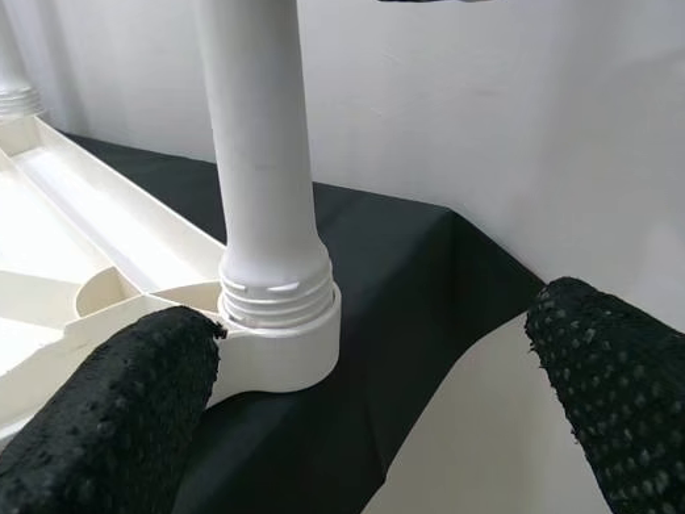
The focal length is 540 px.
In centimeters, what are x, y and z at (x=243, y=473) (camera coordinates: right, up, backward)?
(-4.1, -9.0, -22.2)

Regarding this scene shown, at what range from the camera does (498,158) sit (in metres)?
0.40

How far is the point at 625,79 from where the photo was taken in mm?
333

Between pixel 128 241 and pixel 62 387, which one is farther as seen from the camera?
pixel 128 241

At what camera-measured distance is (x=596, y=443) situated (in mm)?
78

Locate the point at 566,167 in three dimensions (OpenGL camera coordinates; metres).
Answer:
(0.153, 0.061, -0.372)

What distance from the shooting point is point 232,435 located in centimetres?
22.9

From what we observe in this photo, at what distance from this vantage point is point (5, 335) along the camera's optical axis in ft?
0.92

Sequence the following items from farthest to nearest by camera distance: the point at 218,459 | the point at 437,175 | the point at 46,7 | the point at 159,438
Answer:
the point at 46,7 > the point at 437,175 > the point at 218,459 > the point at 159,438

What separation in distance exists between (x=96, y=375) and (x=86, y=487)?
17 millimetres

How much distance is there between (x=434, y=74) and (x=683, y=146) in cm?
17.2

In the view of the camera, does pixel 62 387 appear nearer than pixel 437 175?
Yes

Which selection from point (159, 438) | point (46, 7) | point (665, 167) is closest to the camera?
point (159, 438)

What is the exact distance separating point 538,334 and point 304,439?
0.611 feet

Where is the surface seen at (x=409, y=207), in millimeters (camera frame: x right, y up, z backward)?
(54, 40, -438)

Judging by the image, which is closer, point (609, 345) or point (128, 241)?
point (609, 345)

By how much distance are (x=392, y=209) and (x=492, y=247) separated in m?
0.08

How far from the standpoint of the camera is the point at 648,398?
67 mm

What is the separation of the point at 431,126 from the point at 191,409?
36.9 cm

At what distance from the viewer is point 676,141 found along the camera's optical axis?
1.076 ft

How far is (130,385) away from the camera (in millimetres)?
69

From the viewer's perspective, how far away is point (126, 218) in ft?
1.32
